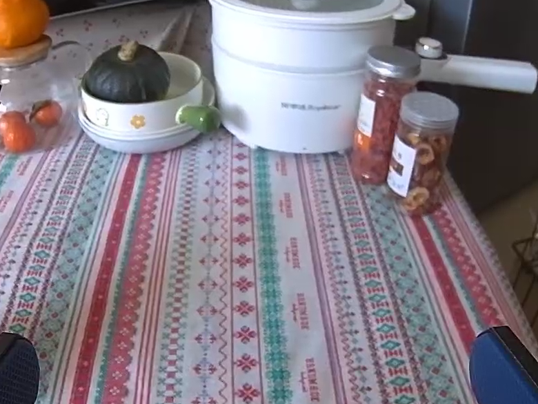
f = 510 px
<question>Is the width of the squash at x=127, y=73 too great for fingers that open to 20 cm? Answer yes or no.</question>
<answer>no</answer>
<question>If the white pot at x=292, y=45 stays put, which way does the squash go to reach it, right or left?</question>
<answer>right</answer>
